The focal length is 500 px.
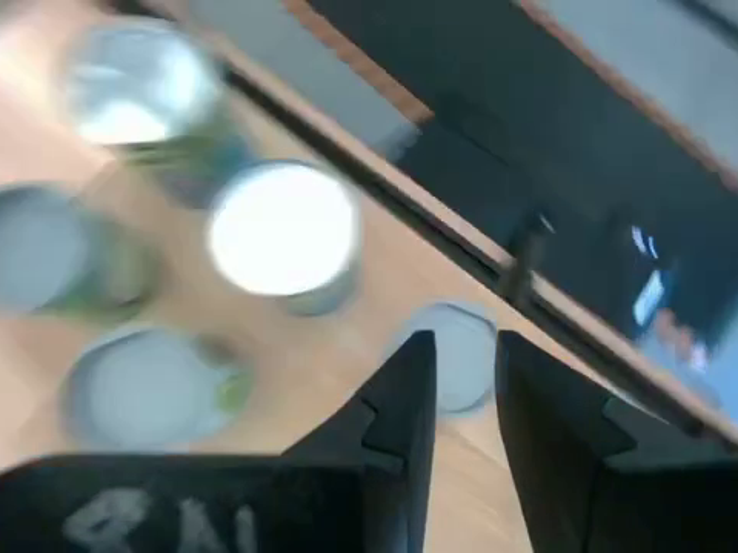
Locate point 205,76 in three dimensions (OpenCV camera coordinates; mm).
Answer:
(-79, -98, 249)

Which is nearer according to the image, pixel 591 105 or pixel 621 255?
pixel 621 255

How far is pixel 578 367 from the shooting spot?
1.045 ft

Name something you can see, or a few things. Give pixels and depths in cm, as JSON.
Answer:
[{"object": "can", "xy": [449, 377], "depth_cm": 26.7}]

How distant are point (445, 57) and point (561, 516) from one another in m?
1.393

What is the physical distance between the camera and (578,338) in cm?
34.0

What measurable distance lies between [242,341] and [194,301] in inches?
1.59

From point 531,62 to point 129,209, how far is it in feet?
4.100

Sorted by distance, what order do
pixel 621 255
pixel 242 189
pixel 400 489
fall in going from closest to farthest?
pixel 400 489
pixel 242 189
pixel 621 255

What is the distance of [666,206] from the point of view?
4.023 feet

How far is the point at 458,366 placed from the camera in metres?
0.267

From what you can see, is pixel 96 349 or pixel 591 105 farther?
pixel 591 105

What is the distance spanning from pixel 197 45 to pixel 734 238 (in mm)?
1406

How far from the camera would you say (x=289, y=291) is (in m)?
0.231

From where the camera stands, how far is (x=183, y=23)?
1.289ft

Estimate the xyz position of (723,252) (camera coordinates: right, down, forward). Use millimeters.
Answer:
(912, -61, 1203)

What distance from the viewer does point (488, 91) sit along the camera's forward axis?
1.288 metres

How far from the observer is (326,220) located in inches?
9.30
